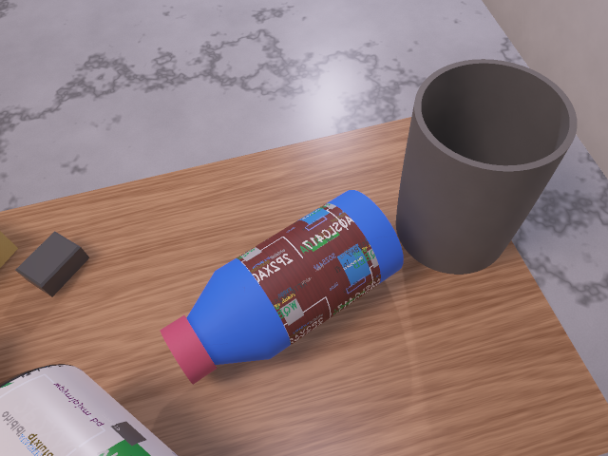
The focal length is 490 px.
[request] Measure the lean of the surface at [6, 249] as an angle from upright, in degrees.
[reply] 0
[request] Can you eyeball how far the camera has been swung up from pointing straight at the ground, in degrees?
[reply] 33
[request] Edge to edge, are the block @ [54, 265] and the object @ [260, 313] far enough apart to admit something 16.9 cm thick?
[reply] nope
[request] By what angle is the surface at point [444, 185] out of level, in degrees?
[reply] 90
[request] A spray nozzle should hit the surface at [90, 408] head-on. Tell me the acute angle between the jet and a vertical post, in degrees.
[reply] 56
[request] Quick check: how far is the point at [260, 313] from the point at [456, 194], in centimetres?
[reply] 10.2
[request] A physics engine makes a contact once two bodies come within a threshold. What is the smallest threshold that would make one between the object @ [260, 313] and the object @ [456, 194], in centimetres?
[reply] 1.7
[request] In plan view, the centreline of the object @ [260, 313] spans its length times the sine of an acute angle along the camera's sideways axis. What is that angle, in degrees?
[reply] 59
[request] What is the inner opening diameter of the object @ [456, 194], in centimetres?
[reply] 6.3
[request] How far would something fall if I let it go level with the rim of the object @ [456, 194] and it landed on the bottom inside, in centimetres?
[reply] 8.9
